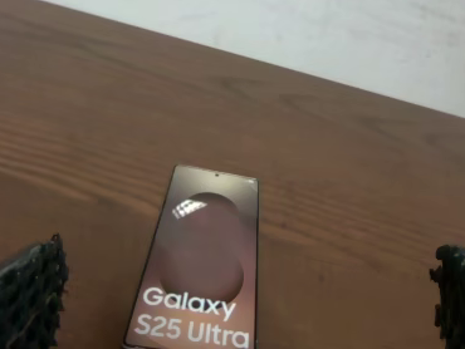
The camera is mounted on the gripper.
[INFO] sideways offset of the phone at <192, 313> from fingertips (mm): left by 41
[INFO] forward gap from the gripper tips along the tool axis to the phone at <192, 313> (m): 0.099
